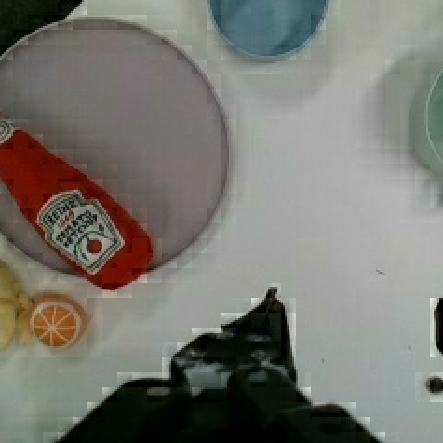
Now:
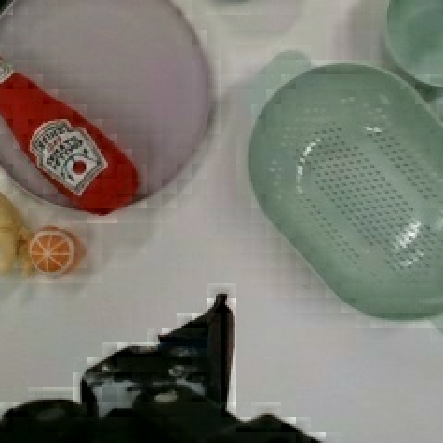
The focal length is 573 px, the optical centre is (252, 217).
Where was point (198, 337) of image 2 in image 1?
on the gripper
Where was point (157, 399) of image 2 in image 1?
on the gripper
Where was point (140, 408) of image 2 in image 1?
on the gripper
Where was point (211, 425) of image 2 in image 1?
on the gripper
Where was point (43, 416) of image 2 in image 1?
on the gripper
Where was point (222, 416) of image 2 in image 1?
on the gripper
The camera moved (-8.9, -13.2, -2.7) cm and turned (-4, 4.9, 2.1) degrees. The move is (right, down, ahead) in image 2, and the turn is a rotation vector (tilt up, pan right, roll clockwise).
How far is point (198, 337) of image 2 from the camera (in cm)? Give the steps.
Match in image 1: it moves with the camera, so can't triangulate
Depth by eye ≈ 13.1 cm
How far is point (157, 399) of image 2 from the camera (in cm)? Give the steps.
Match in image 1: it moves with the camera, so can't triangulate
Depth by eye ≈ 10.1 cm
